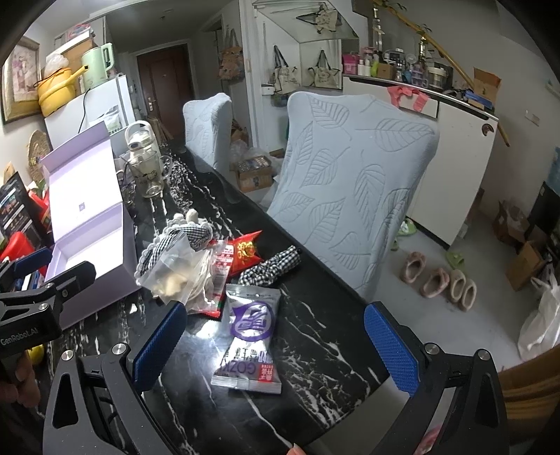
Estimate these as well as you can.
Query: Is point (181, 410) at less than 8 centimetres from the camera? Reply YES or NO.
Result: NO
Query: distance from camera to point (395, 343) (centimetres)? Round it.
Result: 7 centimetres
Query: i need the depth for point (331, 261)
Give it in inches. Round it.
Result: 22 inches
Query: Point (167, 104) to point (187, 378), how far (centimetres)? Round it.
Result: 413 centimetres
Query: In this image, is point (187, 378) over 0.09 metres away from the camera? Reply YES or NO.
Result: YES
